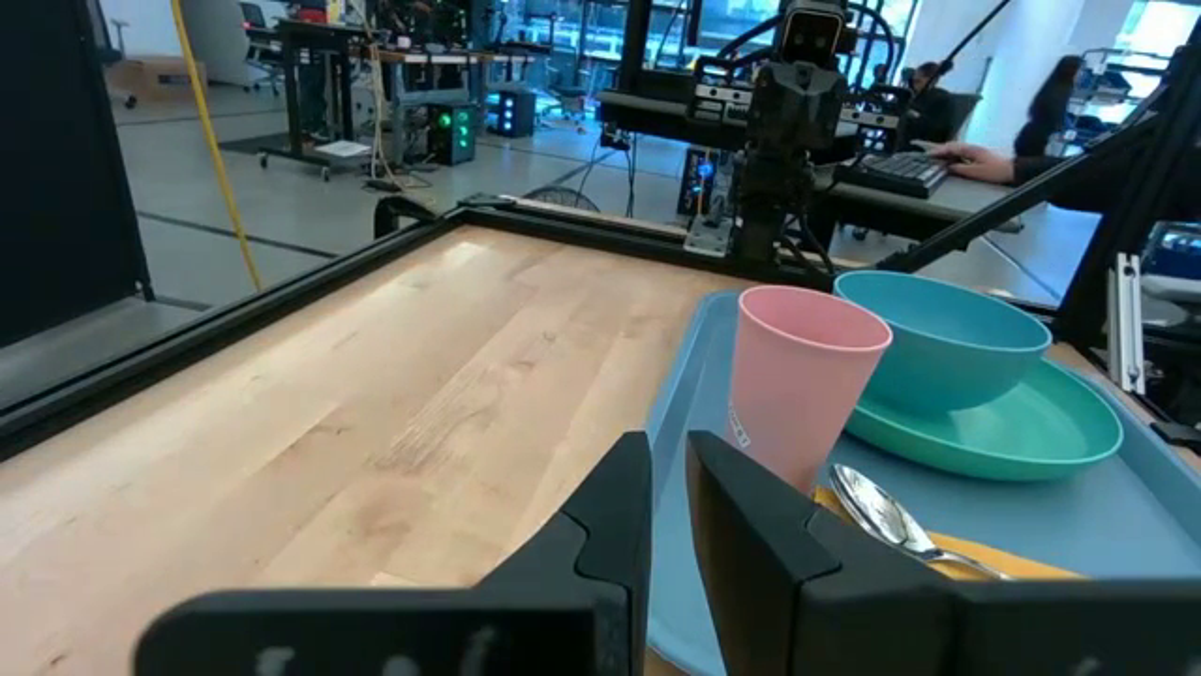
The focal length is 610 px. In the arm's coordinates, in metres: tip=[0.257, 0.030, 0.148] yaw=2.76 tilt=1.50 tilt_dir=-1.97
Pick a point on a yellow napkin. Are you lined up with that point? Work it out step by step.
Yellow napkin: pixel (1010, 564)
Where the gripper would land, going straight down: below the image
Error right in the image ~ 0.232 m
Error up in the image ~ 0.157 m
Image right, in the arm's axes = (cos(yaw), sin(yaw)) = (cos(2.76), sin(2.76)) = (-0.928, 0.372)
Image up, in the arm's axes = (-sin(yaw), cos(yaw)) = (-0.372, -0.928)
Move = error right * image right + error up * image up = 0.232 * (-0.928, 0.372) + 0.157 * (-0.372, -0.928) = (-0.274, -0.059) m
Target = tip + move = (0.257, 0.030) + (-0.274, -0.059) = (-0.017, -0.029) m
Length of the move = sqrt((-0.274)**2 + (-0.059)**2) = 0.280 m
Lined up (within 0.02 m)? 0.280 >= 0.02, so no
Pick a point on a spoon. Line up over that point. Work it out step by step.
Spoon: pixel (882, 517)
Where the gripper would land, going straight down: below the image
Error right in the image ~ 0.157 m
Error up in the image ~ 0.164 m
Image right, in the arm's axes = (cos(yaw), sin(yaw)) = (cos(2.76), sin(2.76)) = (-0.928, 0.372)
Image up, in the arm's axes = (-sin(yaw), cos(yaw)) = (-0.372, -0.928)
Move = error right * image right + error up * image up = 0.157 * (-0.928, 0.372) + 0.164 * (-0.372, -0.928) = (-0.207, -0.094) m
Target = tip + move = (0.257, 0.030) + (-0.207, -0.094) = (0.050, -0.064) m
Length of the move = sqrt((-0.207)**2 + (-0.094)**2) = 0.227 m
Lined up to begin with (within 0.02 m)? 0.227 >= 0.02, so no
